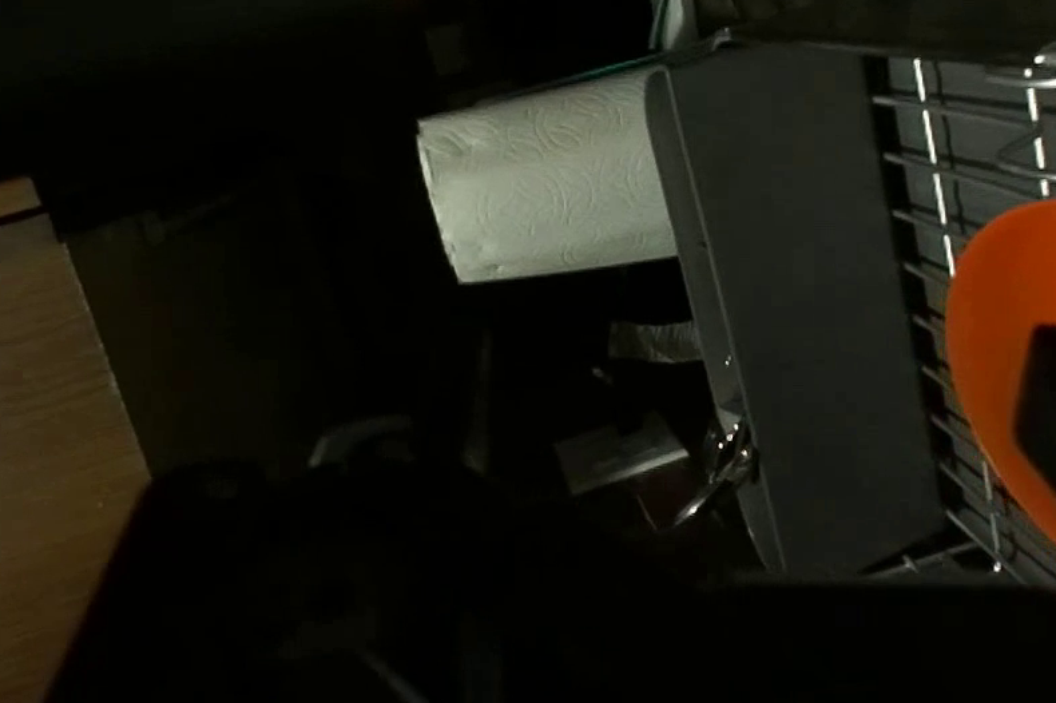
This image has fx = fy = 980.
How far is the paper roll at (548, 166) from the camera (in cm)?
71.5
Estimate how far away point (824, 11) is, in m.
0.422
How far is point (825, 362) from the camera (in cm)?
52.2
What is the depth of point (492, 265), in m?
0.709
